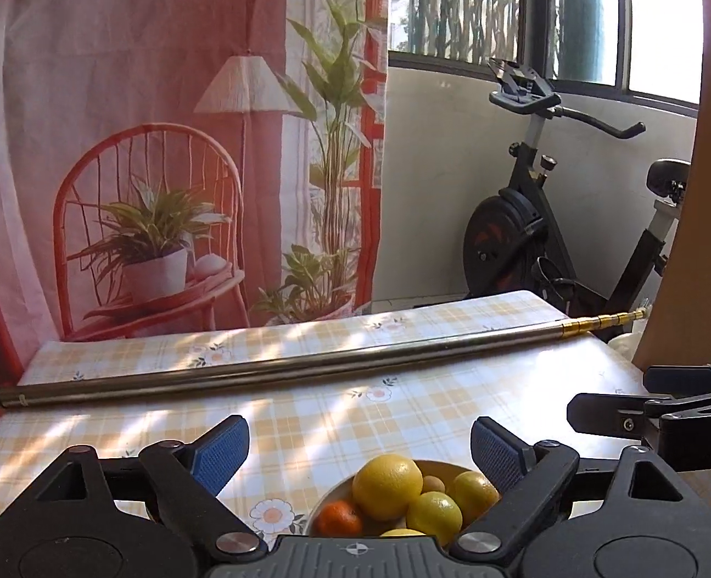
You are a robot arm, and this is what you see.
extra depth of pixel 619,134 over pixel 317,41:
213 mm
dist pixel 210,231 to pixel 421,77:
1099 mm
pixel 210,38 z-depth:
635 mm
